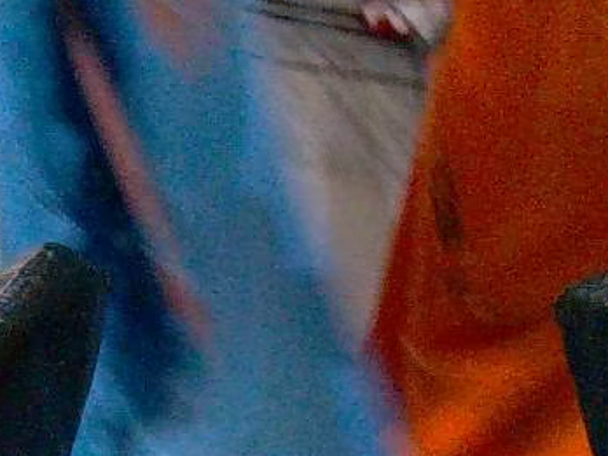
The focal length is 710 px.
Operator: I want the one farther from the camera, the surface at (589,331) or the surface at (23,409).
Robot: The surface at (589,331).
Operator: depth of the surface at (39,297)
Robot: Around 8 cm.
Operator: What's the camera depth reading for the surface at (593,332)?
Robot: Around 10 cm.
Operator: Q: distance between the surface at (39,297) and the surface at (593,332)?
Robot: Around 7 cm.
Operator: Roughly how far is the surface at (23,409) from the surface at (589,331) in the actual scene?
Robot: Around 7 cm.
